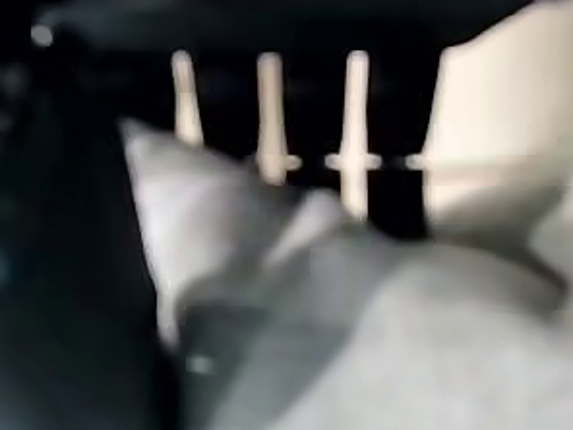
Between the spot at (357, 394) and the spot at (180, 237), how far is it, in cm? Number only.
3.7
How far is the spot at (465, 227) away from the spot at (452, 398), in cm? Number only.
3.5
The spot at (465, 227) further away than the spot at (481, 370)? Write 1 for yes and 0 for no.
1
